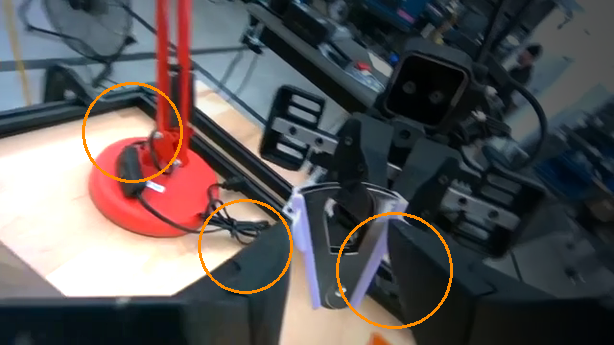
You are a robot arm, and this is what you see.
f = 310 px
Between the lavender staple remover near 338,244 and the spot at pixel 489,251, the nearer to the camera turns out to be the lavender staple remover near 338,244.
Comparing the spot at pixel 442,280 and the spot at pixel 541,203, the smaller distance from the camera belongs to the spot at pixel 442,280.
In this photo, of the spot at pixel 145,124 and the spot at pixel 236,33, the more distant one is the spot at pixel 236,33.
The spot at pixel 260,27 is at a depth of 76.0 centimetres.
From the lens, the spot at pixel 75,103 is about 39.0 centimetres away.
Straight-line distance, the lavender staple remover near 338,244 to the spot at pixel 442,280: 6.8 centimetres.
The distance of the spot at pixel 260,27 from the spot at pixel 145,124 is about 43.5 centimetres.
